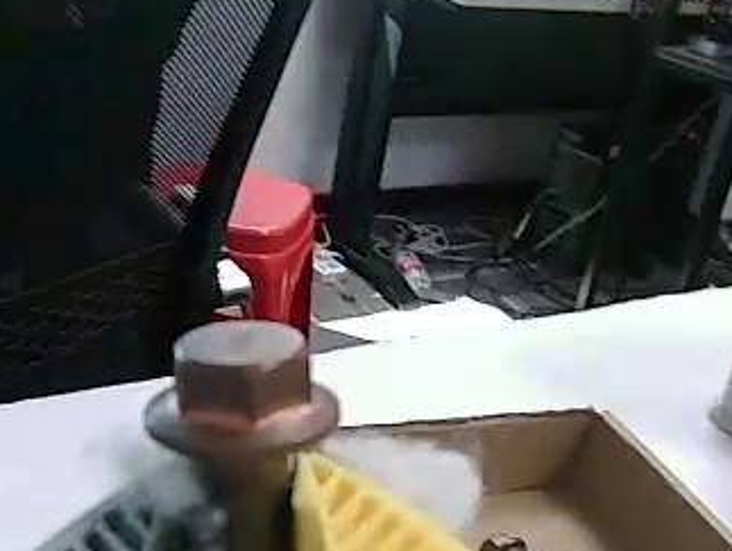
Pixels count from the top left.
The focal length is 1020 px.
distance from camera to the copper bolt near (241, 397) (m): 0.12
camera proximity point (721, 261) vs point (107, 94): point (107, 94)
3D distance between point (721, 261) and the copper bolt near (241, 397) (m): 2.83
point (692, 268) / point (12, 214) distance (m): 1.88
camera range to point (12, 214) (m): 0.77
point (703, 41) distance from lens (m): 2.27
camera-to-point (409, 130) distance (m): 2.66
